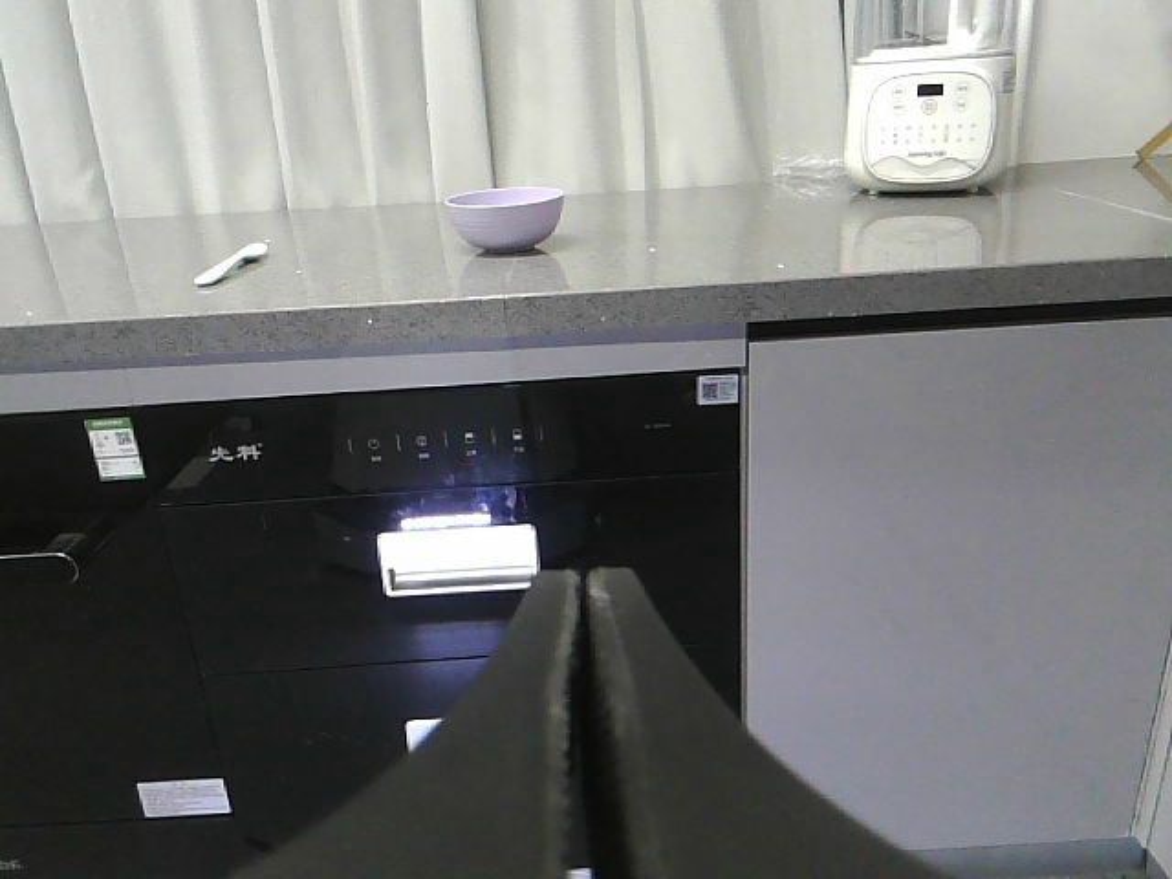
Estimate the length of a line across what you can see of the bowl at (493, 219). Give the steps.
Physical size ≈ 11.1 cm
Opposite edges: (453, 219), (557, 219)
Size in pixels = 557 − 453 = 104 px
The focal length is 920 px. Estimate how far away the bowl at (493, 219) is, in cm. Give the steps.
Depth = focal length × physical size / size in pixels = 920 × 11.1 / 104 = 98.2 cm
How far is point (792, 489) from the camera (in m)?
0.926
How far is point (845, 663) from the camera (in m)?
1.009
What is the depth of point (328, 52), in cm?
137.2
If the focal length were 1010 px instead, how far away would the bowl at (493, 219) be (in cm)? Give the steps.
Depth = focal length × physical size / size in pixels = 1010 × 11.1 / 104 = 107.8 cm
